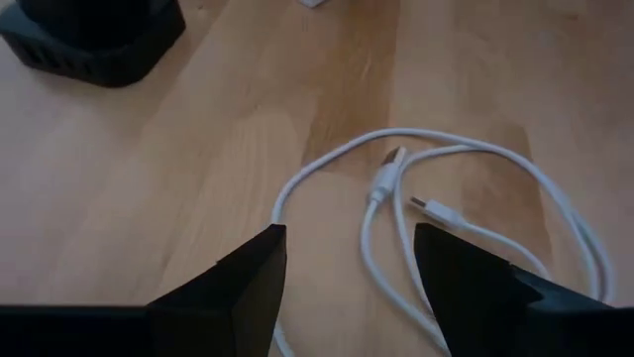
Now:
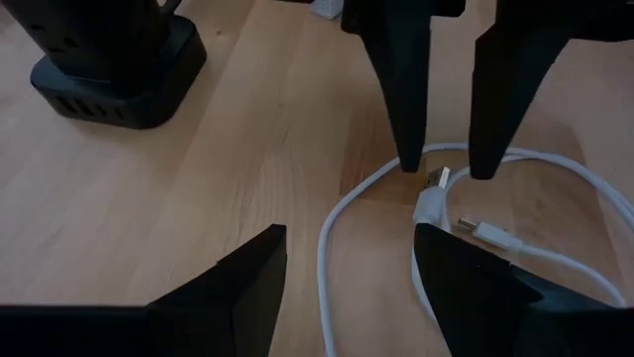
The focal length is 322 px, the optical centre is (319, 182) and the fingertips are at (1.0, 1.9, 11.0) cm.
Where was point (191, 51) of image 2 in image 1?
[170, 19]
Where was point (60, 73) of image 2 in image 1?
[28, 20]
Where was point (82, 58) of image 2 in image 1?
[53, 5]
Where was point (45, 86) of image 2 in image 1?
[10, 32]
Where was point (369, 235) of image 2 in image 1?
[324, 205]
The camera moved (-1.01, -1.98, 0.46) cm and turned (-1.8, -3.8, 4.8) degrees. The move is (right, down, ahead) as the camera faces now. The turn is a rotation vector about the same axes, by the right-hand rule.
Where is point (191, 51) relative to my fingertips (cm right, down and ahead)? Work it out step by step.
In image 1: (170, 19)
Lens distortion: small
Corrected for the turn = (170, 19) rotated by (1.8, 3.8, -4.8) degrees = (180, 23)
Shift in y = 23 − 51 = -28 px
Pixels from centre = 23 − 182 = -159 px
Depth = (focal length × move down − pixels from centre × move ahead) / shift = (322 × (-1.98) − (-159) × 0.46) / (-28) = (-637.56 − (-73.14)) / (-28) = -564.42 / (-28) = 20.2 cm
Right of the camera = (x − centre x) × depth / focal length = (191 − 319) × 20.2 / 322 = -8.0 cm
Down from the camera = (y − centre y) × depth / focal length = (51 − 182) × 20.2 / 322 = -8.2 cm
Offset = (right, down, depth) − fingertips = (-8.0, -8.2, 20.2) − (1.0, 1.9, 11.0) = (-9.0, -10.1, 9.2) cm
Between the fingers? no
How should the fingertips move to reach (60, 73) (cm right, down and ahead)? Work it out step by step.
In image 1: (28, 20)
Lens distortion: small
Corrected for the turn = (28, 20) rotated by (1.8, 3.8, -4.8) degrees = (49, 40)
Shift in y = 40 − 73 = -33 px
Pixels from centre = 40 − 182 = -142 px
Depth = (focal length × move down − pixels from centre × move ahead) / shift = (322 × (-1.98) − (-142) × 0.46) / (-33) = (-637.56 − (-65.32)) / (-33) = -572.24 / (-33) = 17.3 cm
Right of the camera ≈ -14.1 cm
Down from the camera ≈ -5.9 cm
Offset = (right, down, depth) − fingertips = (-14.1, -5.9, 17.3) − (1.0, 1.9, 11.0) = (-15.1, -7.8, 6.3) cm
Between the fingers? no
